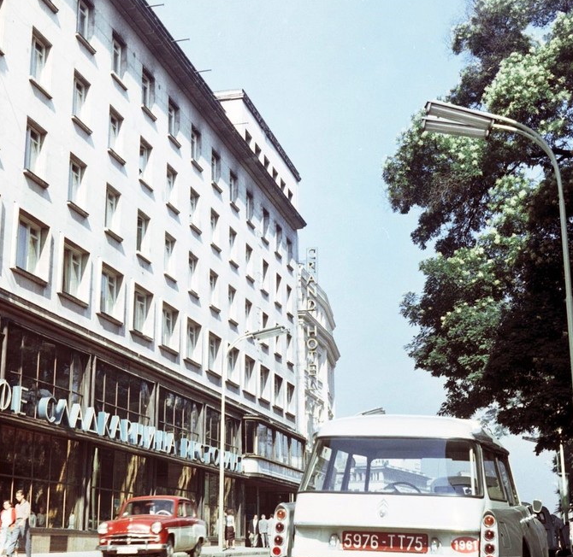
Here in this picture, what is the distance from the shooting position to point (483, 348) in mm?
25250

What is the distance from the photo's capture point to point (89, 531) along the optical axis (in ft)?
94.5

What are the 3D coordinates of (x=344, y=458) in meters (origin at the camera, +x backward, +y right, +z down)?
(-8.70, 0.56, 1.73)

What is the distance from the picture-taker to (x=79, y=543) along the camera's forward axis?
1101 inches

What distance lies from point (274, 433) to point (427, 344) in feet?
84.2

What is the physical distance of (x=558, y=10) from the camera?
24.6 meters

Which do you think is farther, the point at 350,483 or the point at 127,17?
the point at 127,17

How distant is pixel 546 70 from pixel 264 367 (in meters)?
32.1

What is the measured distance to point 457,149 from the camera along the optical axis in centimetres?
2533

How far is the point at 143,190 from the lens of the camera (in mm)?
36236

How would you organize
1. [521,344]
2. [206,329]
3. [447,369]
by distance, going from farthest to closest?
[206,329] → [447,369] → [521,344]

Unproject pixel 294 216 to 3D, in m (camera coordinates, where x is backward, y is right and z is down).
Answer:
(-60.39, 0.53, -4.11)

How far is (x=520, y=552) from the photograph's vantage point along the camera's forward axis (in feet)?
28.0

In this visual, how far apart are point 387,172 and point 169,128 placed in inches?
600

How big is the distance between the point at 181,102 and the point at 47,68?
40.9 feet

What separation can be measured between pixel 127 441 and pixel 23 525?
9.15m

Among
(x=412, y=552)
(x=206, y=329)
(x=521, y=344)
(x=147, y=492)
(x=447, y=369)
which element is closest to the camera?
(x=412, y=552)

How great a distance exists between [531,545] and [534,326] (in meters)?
14.3

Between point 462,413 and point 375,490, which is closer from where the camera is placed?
point 375,490

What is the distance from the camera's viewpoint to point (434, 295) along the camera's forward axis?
88.8ft

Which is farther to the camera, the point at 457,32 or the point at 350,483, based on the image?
the point at 457,32

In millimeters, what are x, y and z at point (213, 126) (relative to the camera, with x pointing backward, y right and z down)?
(-45533, -3662, -7590)

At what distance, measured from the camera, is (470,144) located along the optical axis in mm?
24944
